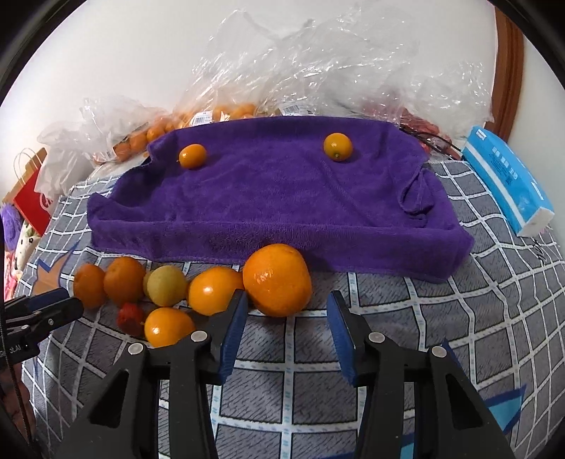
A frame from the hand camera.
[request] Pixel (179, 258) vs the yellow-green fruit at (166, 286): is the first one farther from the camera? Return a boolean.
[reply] true
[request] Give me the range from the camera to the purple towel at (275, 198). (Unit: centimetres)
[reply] about 19.9cm
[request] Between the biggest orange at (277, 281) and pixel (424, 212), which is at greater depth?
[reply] pixel (424, 212)
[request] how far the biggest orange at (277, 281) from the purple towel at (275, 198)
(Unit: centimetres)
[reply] about 10.6cm
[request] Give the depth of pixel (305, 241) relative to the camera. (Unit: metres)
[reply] about 0.135m
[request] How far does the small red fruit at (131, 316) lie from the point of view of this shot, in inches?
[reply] about 4.6in
